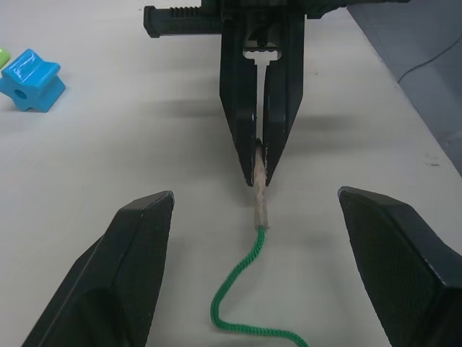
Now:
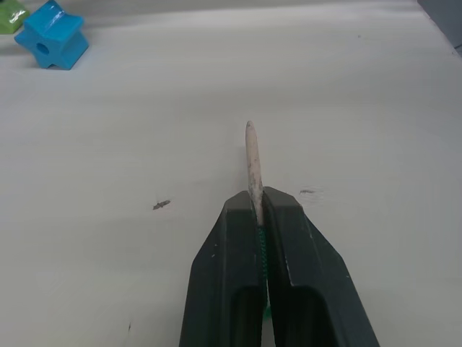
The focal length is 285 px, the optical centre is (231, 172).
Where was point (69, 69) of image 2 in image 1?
[46, 111]
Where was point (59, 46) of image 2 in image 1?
[36, 92]
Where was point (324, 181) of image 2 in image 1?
[280, 215]
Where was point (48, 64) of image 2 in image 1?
[26, 108]
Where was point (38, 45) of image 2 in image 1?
[16, 91]
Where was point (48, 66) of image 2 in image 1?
[26, 109]
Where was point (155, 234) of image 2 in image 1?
hidden
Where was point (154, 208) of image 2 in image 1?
hidden
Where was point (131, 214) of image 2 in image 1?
hidden
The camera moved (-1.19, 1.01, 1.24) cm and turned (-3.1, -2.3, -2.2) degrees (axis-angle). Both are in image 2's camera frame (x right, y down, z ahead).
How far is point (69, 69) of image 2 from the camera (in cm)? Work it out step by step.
Same point in image 1: (46, 111)
Lens distortion: small
Corrected for the turn = (46, 111) rotated by (3.1, 2.3, 2.2) degrees = (62, 90)
Disparity in y = 90 - 69 = 21 px
Pixels from centre = 90 - 172 = -82 px
Depth = (focal length · move down - pixels from centre · move ahead) / disparity = (285 · 1.01 - (-82) · 1.24) / 21 = (287.85 - (-101.68)) / 21 = 389.53 / 21 = 18.5 cm
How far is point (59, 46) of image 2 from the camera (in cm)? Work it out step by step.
Same point in image 1: (36, 92)
Lens distortion: small
Corrected for the turn = (36, 92) rotated by (3.1, 2.3, 2.2) degrees = (53, 70)
Disparity in y = 70 - 46 = 24 px
Pixels from centre = 70 - 172 = -102 px
Depth = (focal length · move down - pixels from centre · move ahead) / disparity = (285 · 1.01 - (-102) · 1.24) / 24 = (287.85 - (-126.48)) / 24 = 414.33 / 24 = 17.3 cm
